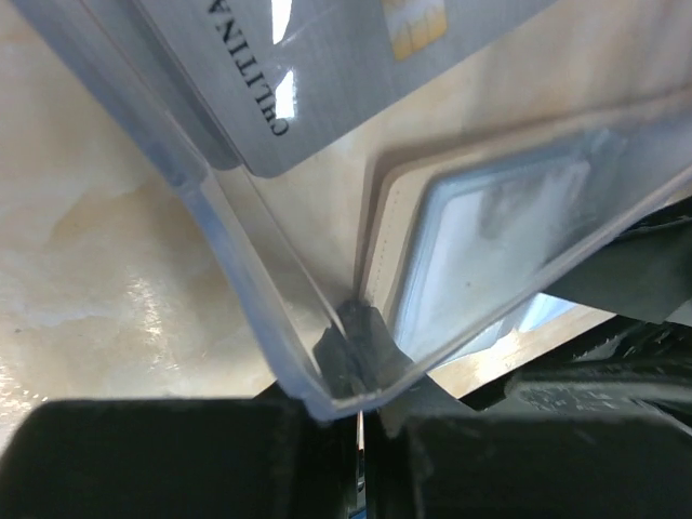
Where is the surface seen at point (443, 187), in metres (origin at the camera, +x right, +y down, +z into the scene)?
(0.027, -0.020, 0.129)

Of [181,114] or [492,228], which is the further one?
[492,228]

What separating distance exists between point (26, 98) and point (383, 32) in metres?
0.06

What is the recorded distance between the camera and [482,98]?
11.6 cm

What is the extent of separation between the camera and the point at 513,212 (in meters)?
0.15

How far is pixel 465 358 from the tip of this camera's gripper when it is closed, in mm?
100

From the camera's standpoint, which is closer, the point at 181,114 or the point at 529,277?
the point at 181,114

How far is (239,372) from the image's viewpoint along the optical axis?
0.14 metres

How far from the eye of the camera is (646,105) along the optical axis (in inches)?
6.05

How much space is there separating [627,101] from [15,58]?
0.16 m

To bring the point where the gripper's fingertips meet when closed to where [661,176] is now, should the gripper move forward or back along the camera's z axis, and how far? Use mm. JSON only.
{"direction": "forward", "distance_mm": 38}

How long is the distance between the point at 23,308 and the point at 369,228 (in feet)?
0.26

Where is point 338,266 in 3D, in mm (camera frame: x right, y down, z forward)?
(-2, 2, 131)

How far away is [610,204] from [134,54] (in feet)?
0.57

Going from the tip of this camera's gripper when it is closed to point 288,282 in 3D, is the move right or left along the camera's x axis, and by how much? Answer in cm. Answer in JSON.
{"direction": "left", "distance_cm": 2.0}

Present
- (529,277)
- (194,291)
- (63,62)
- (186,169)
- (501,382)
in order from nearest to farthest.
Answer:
(63,62) < (186,169) < (194,291) < (529,277) < (501,382)

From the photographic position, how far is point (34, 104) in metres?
0.07

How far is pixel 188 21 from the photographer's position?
0.07m

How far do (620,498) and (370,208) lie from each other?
9.8 centimetres

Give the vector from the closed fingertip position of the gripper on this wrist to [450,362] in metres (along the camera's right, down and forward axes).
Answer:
(0.045, 0.029, 0.069)

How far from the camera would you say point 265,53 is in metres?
0.08

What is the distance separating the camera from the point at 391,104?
0.10 metres

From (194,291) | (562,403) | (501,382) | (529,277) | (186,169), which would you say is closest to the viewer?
(186,169)

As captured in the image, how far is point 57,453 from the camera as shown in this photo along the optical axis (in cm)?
3.1

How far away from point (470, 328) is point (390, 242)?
75 millimetres

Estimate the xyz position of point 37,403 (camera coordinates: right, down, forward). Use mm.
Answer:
(-73, 34, 111)

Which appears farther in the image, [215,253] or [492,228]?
[492,228]
